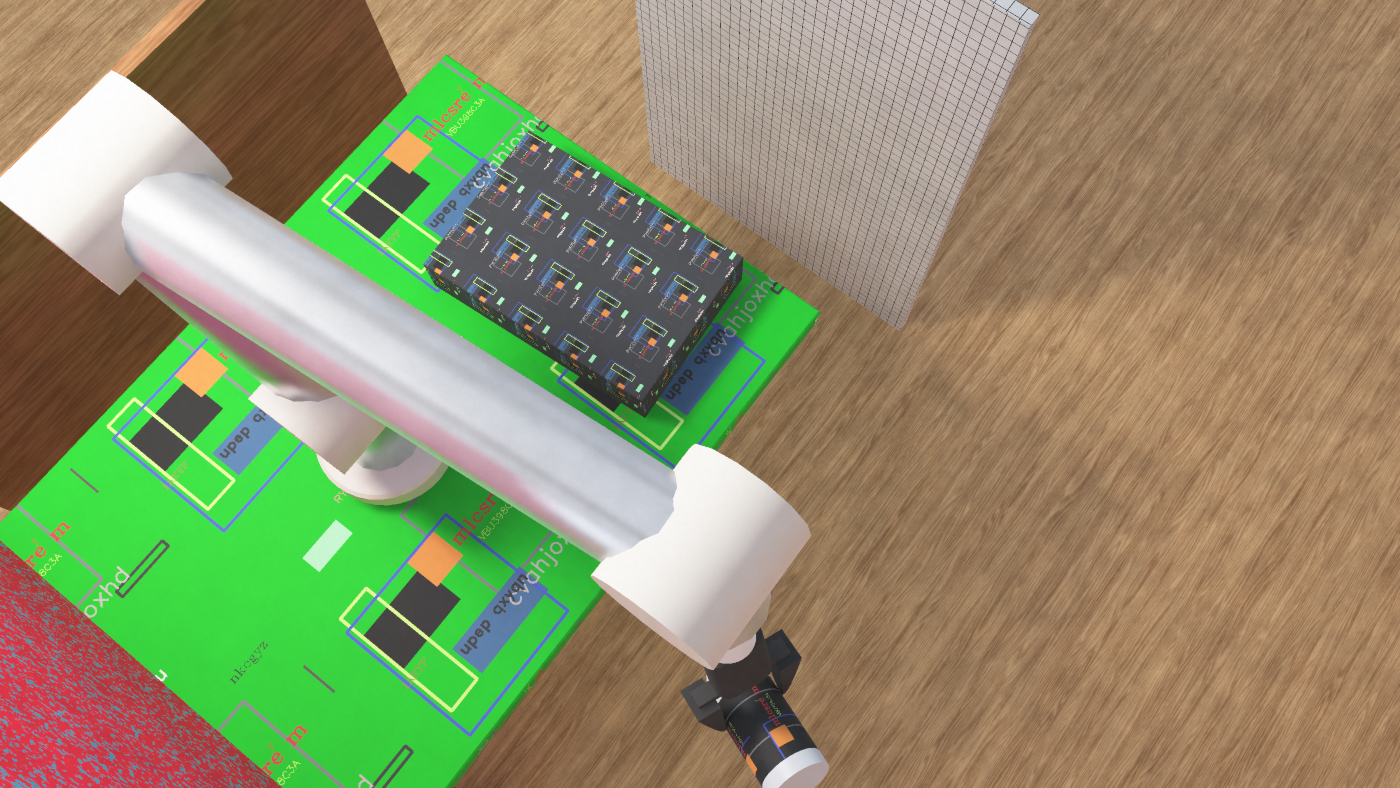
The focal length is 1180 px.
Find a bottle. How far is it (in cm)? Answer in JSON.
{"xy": [772, 738], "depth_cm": 101.3}
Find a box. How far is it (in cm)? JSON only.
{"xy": [586, 272], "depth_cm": 126.1}
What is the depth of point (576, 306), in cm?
124.9
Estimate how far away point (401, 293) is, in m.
1.320
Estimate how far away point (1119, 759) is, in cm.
190.7
